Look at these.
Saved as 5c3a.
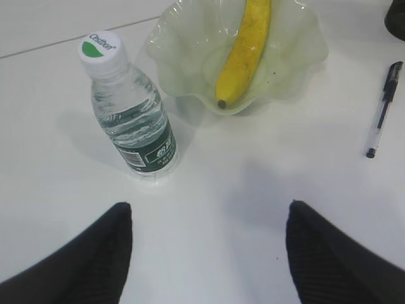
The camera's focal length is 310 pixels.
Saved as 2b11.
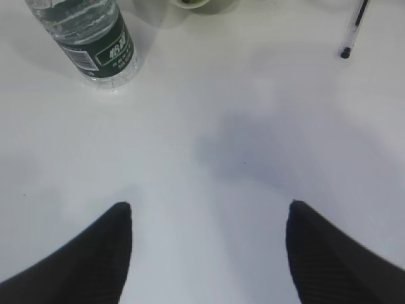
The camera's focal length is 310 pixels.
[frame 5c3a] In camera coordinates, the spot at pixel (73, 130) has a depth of 39.7 cm.
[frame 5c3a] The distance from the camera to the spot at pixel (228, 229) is 31.8 cm.
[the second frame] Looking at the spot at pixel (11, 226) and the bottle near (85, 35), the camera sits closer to the bottle near (85, 35).
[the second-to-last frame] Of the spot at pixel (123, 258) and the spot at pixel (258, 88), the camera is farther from the spot at pixel (258, 88).
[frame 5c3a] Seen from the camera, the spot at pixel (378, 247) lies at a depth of 29.9 cm.
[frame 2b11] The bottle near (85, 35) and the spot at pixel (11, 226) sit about 18.2 cm from each other.
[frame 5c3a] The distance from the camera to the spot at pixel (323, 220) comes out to 10.0 cm.
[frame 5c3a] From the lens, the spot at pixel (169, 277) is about 30.0 cm away.
